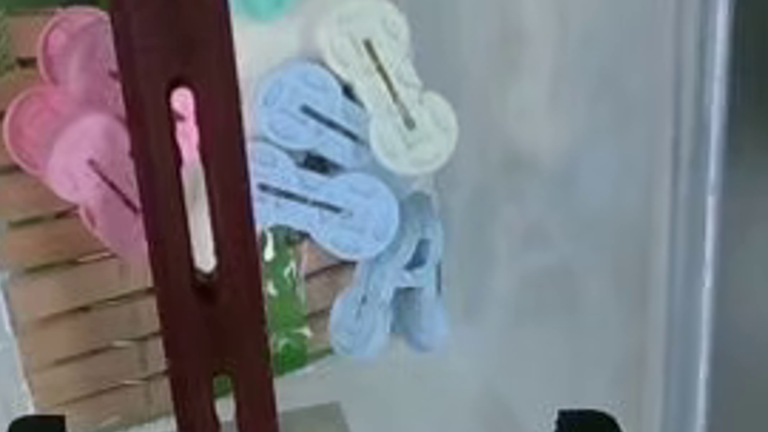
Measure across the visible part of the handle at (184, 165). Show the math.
Actual span ≈ 1.7 cm
Opposite edges: (138, 173), (245, 156)
Span in the image = √((245 − 138)² + (173 − 156)²) = 108 px
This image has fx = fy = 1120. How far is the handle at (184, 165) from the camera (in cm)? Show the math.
Distance from the camera = focal length × actual span / span in the image = 1120 × 1.7 / 108 = 17.6 cm
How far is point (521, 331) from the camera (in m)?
0.37
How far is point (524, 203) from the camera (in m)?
0.35
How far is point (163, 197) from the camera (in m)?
0.18
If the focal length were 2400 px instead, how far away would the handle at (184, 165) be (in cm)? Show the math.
Distance from the camera = focal length × actual span / span in the image = 2400 × 1.7 / 108 = 37.8 cm
